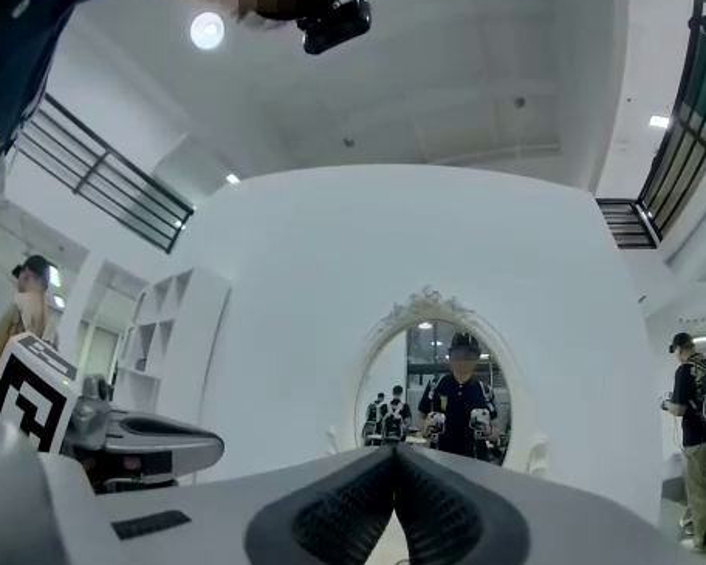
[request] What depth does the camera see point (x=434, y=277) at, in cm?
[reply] Somewhere near 78.4 centimeters.
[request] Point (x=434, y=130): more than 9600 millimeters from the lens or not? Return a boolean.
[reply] False
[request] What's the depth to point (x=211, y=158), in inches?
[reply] I'd estimate 177.7 inches.
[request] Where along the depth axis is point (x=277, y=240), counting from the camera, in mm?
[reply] Roughly 1461 millimeters.
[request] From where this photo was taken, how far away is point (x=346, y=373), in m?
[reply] I'd estimate 0.736 meters.
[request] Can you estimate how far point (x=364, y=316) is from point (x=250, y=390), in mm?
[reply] My estimate is 657 millimeters.
